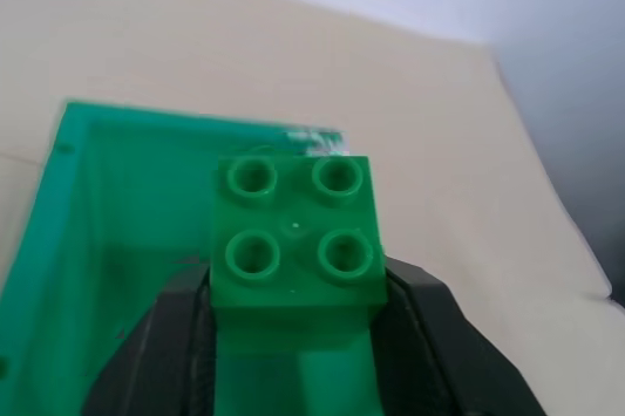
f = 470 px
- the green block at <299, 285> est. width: 0.031m
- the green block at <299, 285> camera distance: 0.081m
